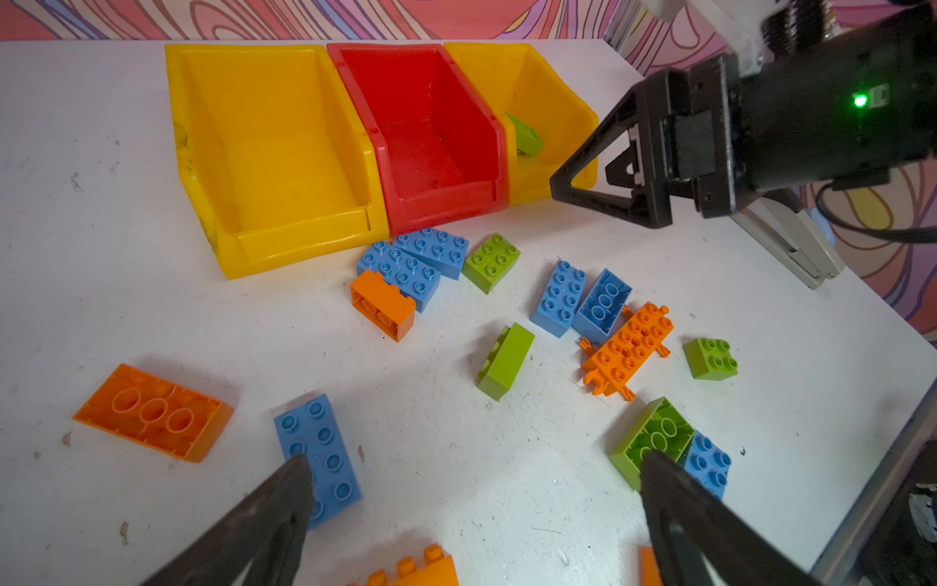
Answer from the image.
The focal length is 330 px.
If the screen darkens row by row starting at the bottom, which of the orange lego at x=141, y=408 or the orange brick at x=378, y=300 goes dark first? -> the orange lego
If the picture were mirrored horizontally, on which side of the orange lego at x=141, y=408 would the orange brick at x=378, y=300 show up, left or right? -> left
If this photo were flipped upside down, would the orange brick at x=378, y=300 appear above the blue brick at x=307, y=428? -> no
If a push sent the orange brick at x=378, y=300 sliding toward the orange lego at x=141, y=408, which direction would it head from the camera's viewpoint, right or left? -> left
